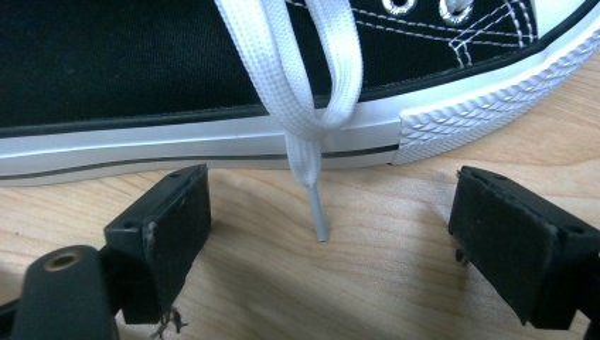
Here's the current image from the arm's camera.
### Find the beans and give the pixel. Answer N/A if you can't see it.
N/A

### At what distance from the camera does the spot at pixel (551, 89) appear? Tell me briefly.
Roughly 101 mm.

